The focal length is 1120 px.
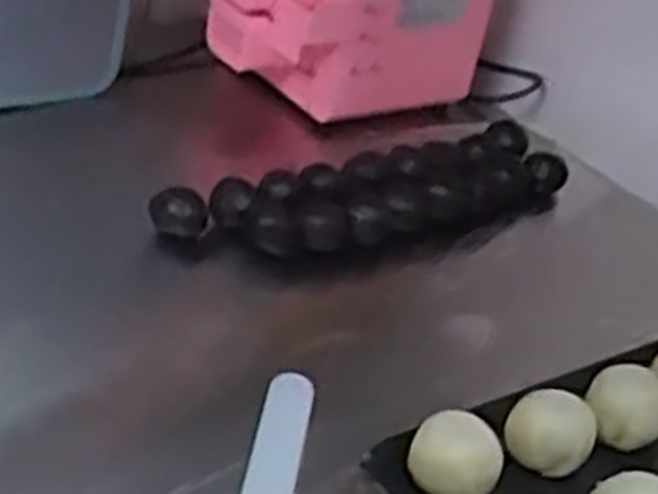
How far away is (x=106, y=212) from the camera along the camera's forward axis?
869 mm

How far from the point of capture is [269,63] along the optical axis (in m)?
0.95

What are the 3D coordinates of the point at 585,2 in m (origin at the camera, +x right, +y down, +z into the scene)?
(0.231, -0.221, 1.039)

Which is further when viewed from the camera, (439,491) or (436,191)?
(436,191)

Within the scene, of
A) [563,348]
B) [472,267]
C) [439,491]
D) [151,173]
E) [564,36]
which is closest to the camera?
[439,491]

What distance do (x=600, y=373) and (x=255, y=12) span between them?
42.1 cm

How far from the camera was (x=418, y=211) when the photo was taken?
84.8 cm

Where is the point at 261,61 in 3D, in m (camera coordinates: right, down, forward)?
(-0.057, -0.156, 0.954)

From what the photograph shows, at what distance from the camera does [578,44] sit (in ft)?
3.49

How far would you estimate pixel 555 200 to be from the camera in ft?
3.03

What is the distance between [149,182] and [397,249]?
22.5 cm

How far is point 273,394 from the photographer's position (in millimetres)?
638

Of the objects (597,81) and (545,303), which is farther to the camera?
(597,81)

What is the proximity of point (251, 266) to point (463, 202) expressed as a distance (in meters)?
0.18

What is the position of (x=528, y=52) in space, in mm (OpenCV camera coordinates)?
(188, -183, 1080)

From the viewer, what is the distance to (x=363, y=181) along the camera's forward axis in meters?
0.87

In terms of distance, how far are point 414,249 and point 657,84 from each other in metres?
0.39

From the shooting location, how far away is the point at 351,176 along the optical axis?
86.7 cm

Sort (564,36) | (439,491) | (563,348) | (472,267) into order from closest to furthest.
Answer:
(439,491), (563,348), (472,267), (564,36)

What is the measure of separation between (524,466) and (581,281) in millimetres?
215

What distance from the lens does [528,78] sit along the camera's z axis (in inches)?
43.01

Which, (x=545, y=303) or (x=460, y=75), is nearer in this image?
(x=545, y=303)

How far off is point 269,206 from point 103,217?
15.1 centimetres
